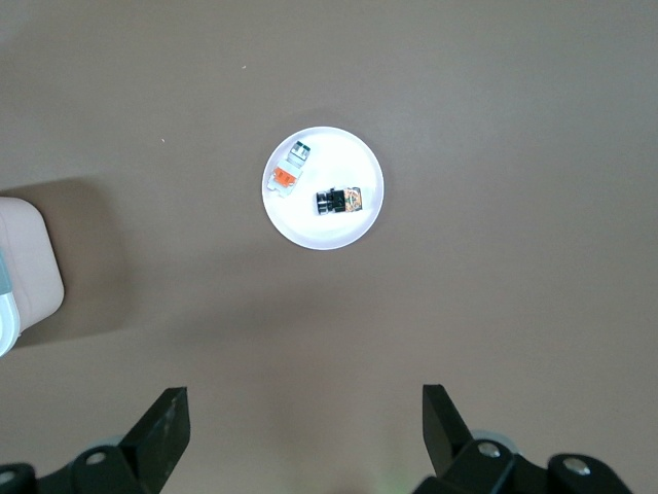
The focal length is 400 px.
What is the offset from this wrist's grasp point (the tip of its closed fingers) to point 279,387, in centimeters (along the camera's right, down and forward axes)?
(-7.7, 17.5, 50.8)

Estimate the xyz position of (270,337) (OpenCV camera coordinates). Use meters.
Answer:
(-0.100, 0.146, 0.658)

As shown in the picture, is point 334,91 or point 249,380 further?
point 249,380

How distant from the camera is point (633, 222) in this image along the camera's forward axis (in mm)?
613

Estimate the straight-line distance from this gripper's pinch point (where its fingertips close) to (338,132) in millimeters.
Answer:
489

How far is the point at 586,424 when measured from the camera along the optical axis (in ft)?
2.195

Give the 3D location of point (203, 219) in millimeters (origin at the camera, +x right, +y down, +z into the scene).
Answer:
(-203, -46, 631)

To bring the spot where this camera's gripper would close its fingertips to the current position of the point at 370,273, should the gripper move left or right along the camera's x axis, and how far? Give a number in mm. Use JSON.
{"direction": "right", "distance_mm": 74}

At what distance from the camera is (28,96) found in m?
0.607

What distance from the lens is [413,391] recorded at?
667mm

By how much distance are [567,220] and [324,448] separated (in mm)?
549

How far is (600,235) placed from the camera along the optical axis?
0.618 metres

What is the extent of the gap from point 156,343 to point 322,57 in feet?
1.738

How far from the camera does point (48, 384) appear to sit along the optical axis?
683mm

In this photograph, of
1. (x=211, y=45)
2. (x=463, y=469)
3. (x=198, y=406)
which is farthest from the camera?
(x=198, y=406)

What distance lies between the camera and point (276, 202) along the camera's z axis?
616 mm

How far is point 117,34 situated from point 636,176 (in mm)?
815

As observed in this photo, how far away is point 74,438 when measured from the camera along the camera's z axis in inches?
27.49

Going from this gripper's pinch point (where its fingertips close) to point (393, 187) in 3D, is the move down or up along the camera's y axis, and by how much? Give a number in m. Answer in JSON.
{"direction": "up", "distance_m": 0.154}

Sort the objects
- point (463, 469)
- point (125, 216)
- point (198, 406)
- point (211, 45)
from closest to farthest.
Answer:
point (463, 469) → point (211, 45) → point (125, 216) → point (198, 406)

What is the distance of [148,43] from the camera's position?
1.938 feet

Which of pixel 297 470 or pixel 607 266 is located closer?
pixel 607 266

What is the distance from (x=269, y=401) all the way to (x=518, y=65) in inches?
26.02

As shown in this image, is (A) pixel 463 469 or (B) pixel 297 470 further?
(B) pixel 297 470

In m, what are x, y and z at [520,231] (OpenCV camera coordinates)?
(0.297, -0.028, 0.620)

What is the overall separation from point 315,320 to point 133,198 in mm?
350

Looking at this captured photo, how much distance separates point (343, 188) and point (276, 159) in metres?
0.112
